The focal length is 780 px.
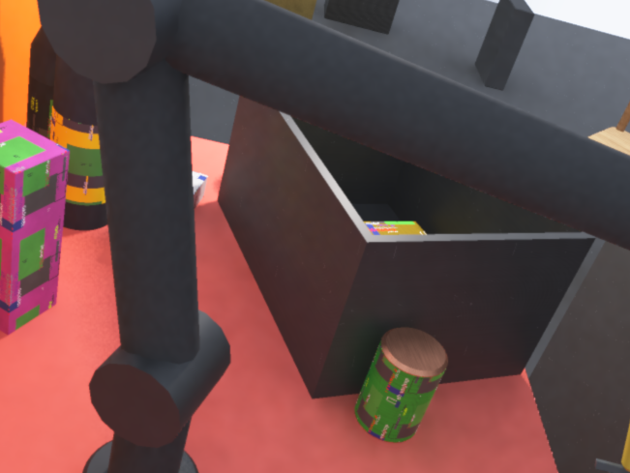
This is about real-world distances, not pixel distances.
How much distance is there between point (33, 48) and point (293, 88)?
63.5 cm

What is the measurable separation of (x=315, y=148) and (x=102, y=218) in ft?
1.066

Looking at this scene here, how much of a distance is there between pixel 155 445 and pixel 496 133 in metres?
0.346

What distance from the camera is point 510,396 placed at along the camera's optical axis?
966mm

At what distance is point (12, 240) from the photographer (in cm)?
77.4

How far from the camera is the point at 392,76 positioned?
48.5cm

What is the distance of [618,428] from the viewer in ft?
4.163

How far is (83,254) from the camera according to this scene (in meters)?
0.985

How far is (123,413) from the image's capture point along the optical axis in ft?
1.966

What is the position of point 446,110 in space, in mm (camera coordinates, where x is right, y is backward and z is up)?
(83, -490, 79)

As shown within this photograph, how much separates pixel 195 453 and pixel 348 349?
0.195 m

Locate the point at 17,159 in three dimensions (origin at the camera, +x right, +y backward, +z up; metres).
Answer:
(-0.283, -0.753, 0.074)

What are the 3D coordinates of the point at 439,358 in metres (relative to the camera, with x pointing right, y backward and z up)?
(0.131, -0.816, -0.128)

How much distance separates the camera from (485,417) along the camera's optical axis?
0.923 m

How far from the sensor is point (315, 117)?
494mm

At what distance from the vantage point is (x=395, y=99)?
48.4 cm

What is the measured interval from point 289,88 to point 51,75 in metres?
0.619
